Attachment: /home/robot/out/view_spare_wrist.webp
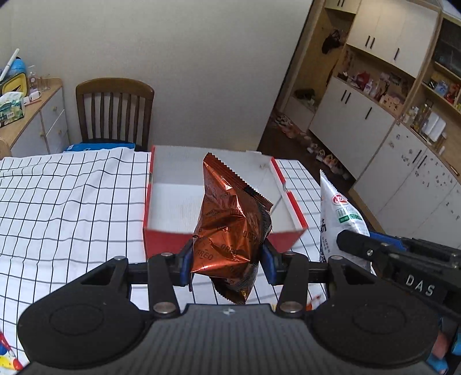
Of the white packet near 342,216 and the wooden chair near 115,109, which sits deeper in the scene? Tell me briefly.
The wooden chair, by depth.
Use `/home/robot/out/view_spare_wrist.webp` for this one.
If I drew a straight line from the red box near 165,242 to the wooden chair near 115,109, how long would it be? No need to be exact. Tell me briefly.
About 98 cm, straight-line.
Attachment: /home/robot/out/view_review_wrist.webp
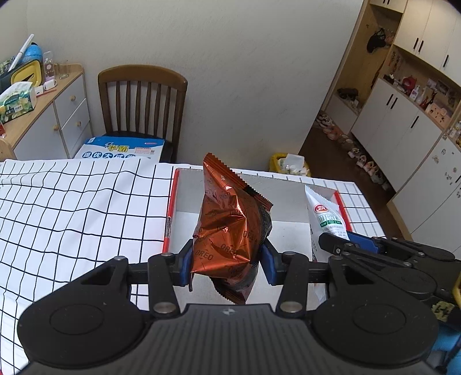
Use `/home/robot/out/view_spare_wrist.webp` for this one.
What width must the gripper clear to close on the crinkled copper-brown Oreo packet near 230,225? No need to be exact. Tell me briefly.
About 5 cm across.
